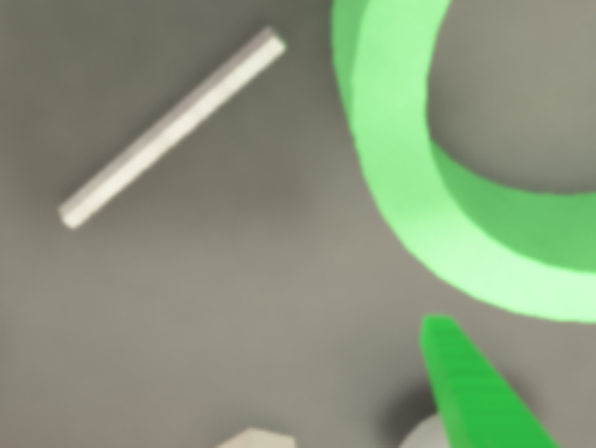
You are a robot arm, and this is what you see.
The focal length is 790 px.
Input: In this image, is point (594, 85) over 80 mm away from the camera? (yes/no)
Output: yes
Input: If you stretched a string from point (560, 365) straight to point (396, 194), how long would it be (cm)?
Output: That's roughly 8 cm.
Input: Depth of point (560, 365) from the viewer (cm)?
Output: Around 19 cm.
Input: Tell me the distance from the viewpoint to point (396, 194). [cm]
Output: Maybe 12 cm.
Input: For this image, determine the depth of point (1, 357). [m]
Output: Close to 0.17 m.
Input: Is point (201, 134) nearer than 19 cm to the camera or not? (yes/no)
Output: yes
